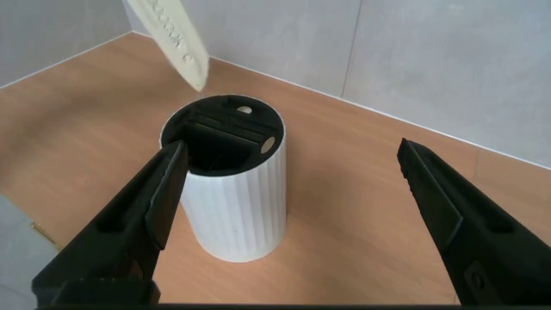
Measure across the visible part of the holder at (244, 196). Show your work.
True span: about 23.7 cm
Endpoints: (209, 97), (265, 255)
Span in the image = sqrt((265 - 209)^2 + (255 - 97)^2) = 168 px
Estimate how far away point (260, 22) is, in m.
0.696
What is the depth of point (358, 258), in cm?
42.5
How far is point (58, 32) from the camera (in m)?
0.801
